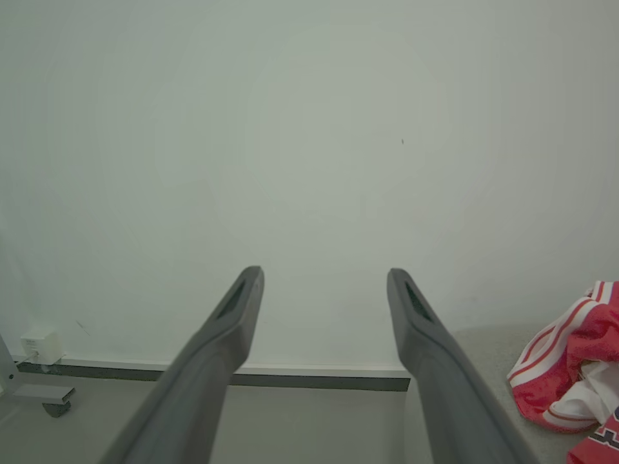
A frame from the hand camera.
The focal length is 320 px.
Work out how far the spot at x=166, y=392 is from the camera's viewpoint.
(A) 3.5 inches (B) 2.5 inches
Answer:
B
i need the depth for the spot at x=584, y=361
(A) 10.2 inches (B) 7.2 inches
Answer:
A
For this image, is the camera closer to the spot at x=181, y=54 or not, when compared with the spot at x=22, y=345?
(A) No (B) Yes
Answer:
B
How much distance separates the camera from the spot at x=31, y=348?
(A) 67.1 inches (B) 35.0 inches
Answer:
B
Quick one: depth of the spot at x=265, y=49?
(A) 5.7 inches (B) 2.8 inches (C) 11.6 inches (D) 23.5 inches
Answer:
D
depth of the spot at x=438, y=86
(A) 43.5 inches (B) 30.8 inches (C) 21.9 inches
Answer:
C
